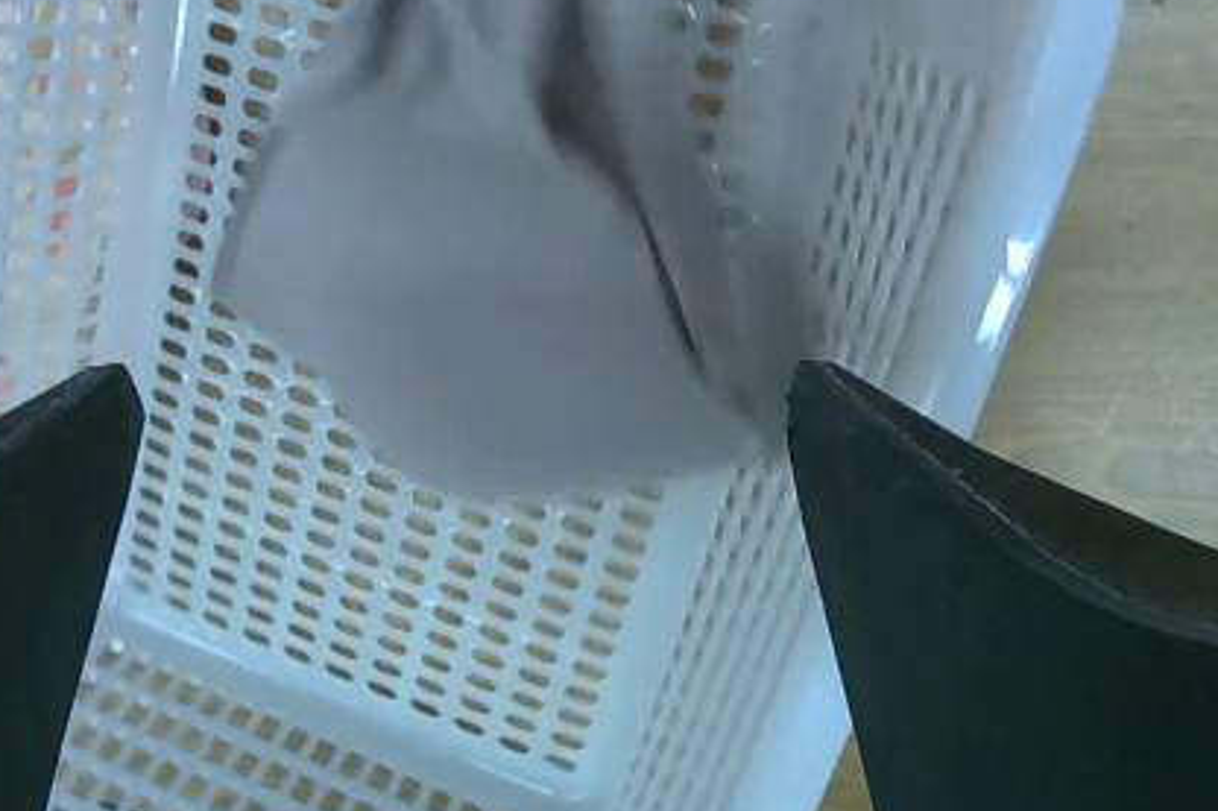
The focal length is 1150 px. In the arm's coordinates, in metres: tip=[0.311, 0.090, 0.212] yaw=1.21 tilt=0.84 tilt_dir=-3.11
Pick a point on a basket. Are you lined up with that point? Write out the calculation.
Basket: pixel (387, 709)
Spot straight below the gripper: (652, 285)
Offset right in the image ≈ -0.119 m
Offset up in the image ≈ -0.168 m
Image right, in the arm's axes = (cos(yaw), sin(yaw)) = (cos(1.21), sin(1.21)) = (0.353, 0.936)
Image up, in the arm's axes = (-sin(yaw), cos(yaw)) = (-0.936, 0.353)
Move = offset right × image right + offset up × image up = -0.119 × (0.353, 0.936) + (-0.168) × (-0.936, 0.353) = (0.115, -0.171) m
Goal = tip + move = (0.311, 0.090) + (0.115, -0.171) = (0.426, -0.081) m
Length of the move = √(0.115² + (-0.171)²) = 0.206 m
Lined up (within 0.02 m)? 0.206 ≥ 0.02, so no
